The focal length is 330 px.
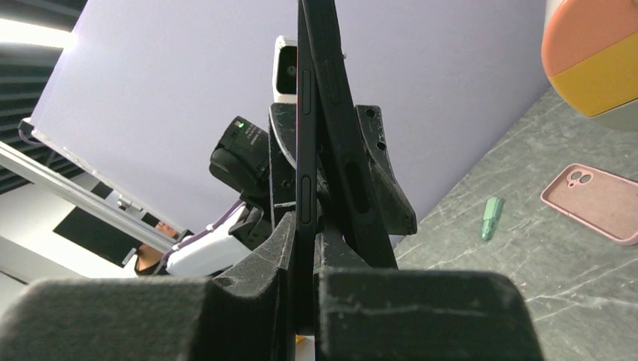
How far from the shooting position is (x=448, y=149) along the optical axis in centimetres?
73.9

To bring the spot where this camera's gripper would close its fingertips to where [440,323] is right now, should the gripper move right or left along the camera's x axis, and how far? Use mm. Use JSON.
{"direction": "right", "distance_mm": 17}

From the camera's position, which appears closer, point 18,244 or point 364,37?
point 364,37

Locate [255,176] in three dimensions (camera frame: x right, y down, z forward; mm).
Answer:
(-71, -3, 334)

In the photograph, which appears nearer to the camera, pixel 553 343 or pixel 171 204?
pixel 553 343

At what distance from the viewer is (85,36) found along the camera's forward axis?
691 mm

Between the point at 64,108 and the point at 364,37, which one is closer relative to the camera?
the point at 364,37

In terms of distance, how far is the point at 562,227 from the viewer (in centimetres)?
46.9

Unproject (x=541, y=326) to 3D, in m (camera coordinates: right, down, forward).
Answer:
(0.278, 0.189, 0.415)

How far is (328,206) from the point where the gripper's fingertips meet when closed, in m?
0.01

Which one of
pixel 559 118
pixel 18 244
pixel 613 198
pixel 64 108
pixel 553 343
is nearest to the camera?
pixel 553 343

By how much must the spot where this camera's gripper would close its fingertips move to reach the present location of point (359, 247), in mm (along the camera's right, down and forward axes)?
(19, 7, -25)

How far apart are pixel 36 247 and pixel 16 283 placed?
1.015 ft

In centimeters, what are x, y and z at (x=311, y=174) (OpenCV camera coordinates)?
(-0.5, -0.2, 12.1)

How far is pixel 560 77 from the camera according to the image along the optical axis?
39.7 cm

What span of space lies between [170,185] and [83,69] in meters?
0.31

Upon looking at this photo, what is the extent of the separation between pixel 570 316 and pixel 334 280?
0.49 meters

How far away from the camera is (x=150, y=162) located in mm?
790

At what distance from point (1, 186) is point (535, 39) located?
3985 millimetres

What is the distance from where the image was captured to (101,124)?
76.0 cm

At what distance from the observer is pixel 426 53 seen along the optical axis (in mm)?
665

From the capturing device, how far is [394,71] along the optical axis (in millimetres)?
679

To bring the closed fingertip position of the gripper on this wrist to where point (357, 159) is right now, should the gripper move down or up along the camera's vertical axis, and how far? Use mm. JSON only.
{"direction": "up", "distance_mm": 26}

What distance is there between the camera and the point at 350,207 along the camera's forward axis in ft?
0.41

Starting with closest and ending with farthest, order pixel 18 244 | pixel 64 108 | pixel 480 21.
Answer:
1. pixel 480 21
2. pixel 64 108
3. pixel 18 244

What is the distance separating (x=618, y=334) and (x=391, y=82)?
0.53 m

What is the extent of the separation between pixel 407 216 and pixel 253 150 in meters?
0.19
